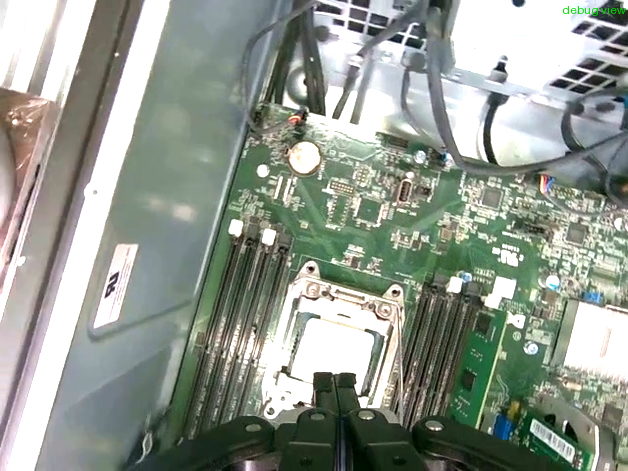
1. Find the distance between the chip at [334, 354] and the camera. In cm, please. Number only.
23.8
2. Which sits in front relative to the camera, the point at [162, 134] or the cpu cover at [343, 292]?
point at [162, 134]
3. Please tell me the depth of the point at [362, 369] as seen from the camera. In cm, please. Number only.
23.8
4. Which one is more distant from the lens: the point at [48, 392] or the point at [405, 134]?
point at [405, 134]
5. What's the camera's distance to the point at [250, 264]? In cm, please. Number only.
24.6
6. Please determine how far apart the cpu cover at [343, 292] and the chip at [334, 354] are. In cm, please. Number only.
3.8
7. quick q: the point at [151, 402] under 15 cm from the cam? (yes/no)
No.
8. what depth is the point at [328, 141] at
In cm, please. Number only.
25.0
